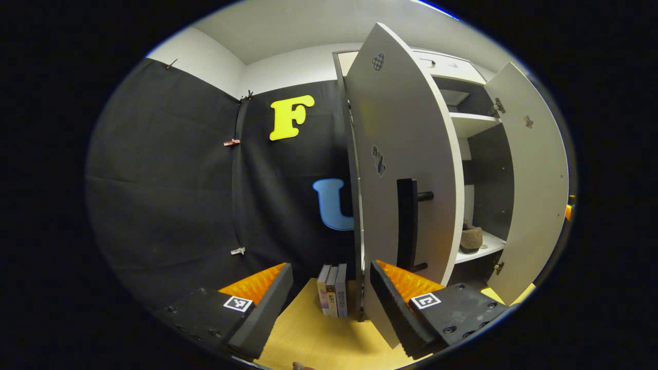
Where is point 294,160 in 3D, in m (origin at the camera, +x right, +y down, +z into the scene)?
(-0.184, -0.169, 0.904)

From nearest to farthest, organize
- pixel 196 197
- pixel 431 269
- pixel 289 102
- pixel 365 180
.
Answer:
pixel 431 269 → pixel 365 180 → pixel 196 197 → pixel 289 102

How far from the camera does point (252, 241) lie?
90.5cm

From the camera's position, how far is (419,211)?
0.182 metres

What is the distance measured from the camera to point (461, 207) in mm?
119

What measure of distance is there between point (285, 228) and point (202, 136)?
768 millimetres

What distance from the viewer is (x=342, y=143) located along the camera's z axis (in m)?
0.873

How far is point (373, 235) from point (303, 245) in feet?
2.223

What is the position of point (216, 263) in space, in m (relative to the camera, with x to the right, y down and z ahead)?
(-0.588, 0.461, 0.632)

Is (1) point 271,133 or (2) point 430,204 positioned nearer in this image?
(2) point 430,204

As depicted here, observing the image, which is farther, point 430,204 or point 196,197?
point 196,197

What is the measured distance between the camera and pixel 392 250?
0.824 feet

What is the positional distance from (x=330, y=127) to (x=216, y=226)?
886mm

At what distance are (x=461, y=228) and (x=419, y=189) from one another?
0.079 m

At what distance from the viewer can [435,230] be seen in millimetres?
151

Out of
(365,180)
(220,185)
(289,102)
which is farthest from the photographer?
(289,102)

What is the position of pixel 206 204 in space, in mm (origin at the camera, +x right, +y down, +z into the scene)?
(-622, 104, 676)

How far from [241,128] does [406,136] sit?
1.071 meters

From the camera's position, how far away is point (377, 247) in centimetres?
31.5

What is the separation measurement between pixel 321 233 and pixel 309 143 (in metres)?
0.583

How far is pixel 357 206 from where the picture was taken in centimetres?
37.5

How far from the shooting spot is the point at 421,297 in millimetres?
64

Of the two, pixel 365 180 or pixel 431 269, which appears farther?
pixel 365 180
